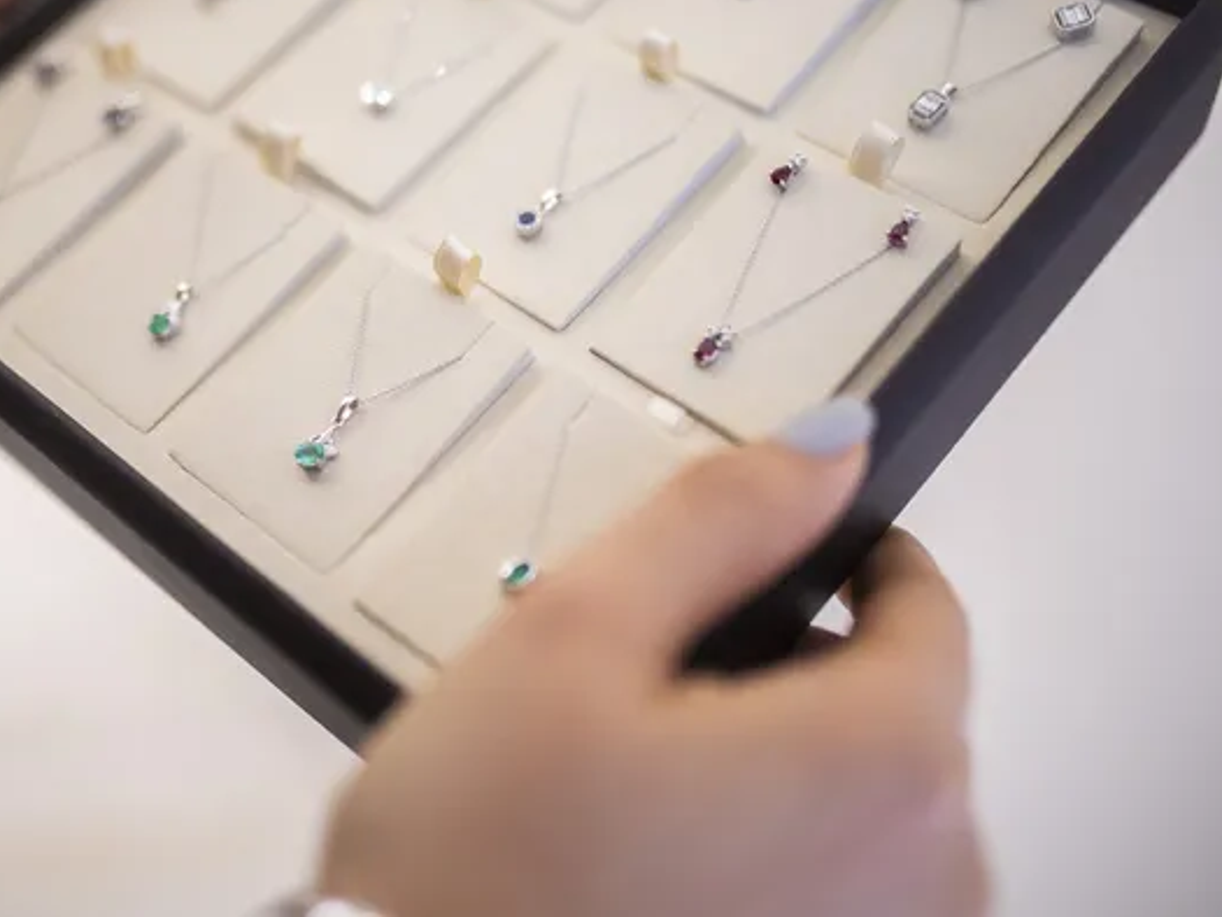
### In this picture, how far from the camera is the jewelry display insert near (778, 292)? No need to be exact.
39 cm.

